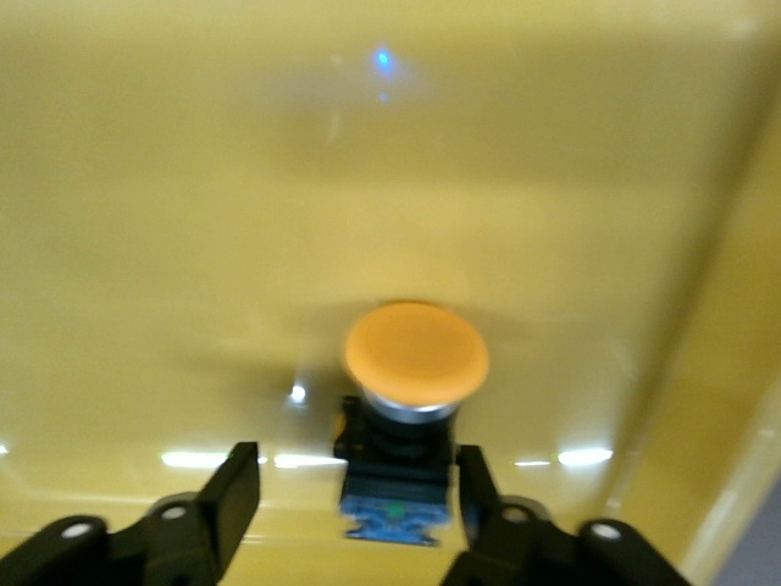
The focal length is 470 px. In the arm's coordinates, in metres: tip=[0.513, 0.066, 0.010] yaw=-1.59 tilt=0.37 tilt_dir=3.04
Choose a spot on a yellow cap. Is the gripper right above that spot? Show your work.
Yellow cap: pixel (413, 353)
Going straight down, the gripper lands at: (362, 466)
Error right in the picture ≈ 0.017 m
Error up in the picture ≈ 0.051 m
Picture right, in the arm's axes = (cos(yaw), sin(yaw)) = (cos(-1.59), sin(-1.59)) = (-0.019, -1.000)
Picture up, in the arm's axes = (-sin(yaw), cos(yaw)) = (1.000, -0.019)
Move = error right × picture right + error up × picture up = 0.017 × (-0.019, -1.000) + 0.051 × (1.000, -0.019) = (0.051, -0.018) m
Goal = tip + move = (0.513, 0.066) + (0.051, -0.018) = (0.564, 0.048) m
Distance to move = √(0.051² + (-0.018)²) = 0.054 m
Lined up (within 0.02 m)? 0.054 ≥ 0.02, so no
